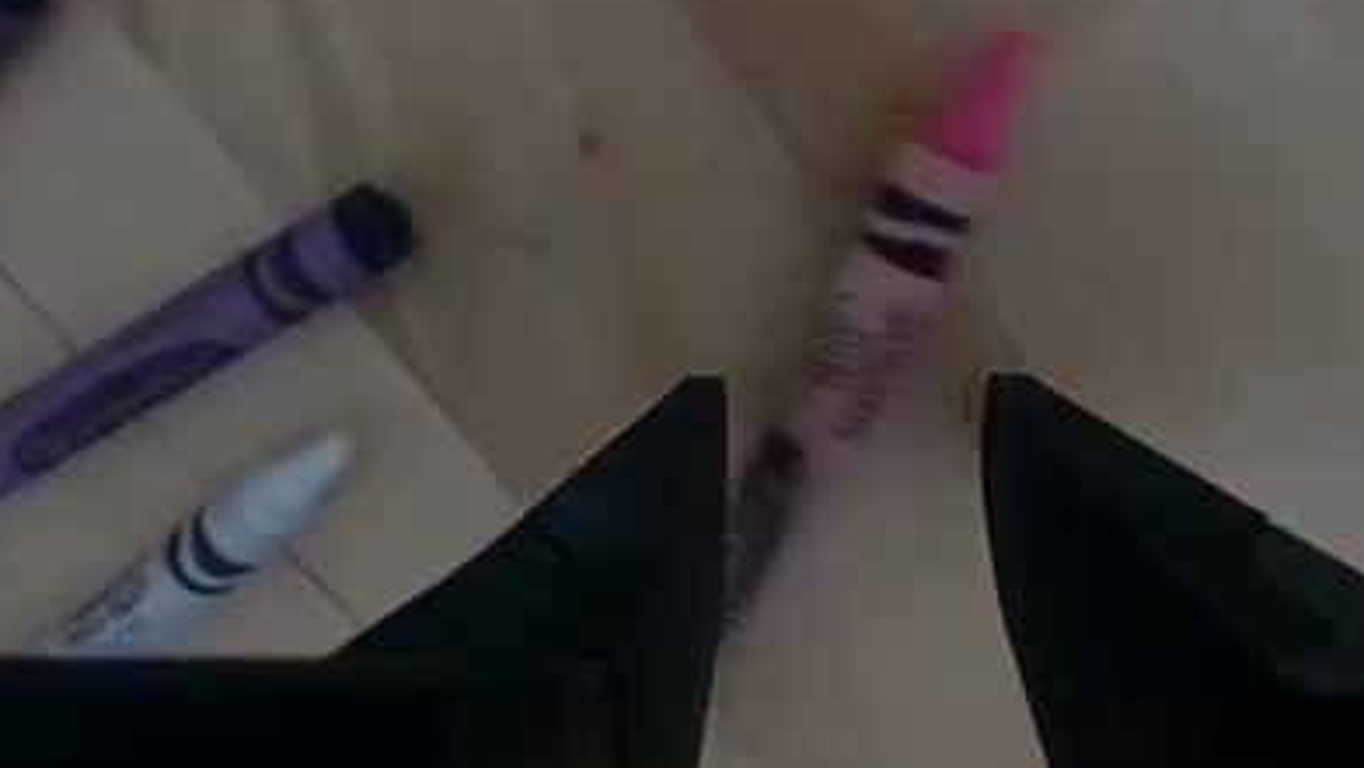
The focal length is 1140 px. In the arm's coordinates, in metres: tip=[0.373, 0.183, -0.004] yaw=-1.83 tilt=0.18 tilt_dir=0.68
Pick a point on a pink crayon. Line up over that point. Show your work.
Pink crayon: at (894, 256)
Spot straight below the gripper: (868, 391)
Error right in the image ≈ 0.001 m
Error up in the image ≈ 0.015 m
Image right, in the arm's axes = (cos(yaw), sin(yaw)) = (cos(-1.83), sin(-1.83)) = (-0.256, -0.967)
Image up, in the arm's axes = (-sin(yaw), cos(yaw)) = (0.967, -0.256)
Move = error right · image right + error up · image up = 0.001 · (-0.256, -0.967) + 0.015 · (0.967, -0.256) = (0.014, -0.005) m
Goal = tip + move = (0.373, 0.183) + (0.014, -0.005) = (0.387, 0.178) m
Length of the move = √(0.014² + (-0.005)²) = 0.015 m
Lined up to begin with (within 0.02 m)? 0.015 < 0.02, so yes
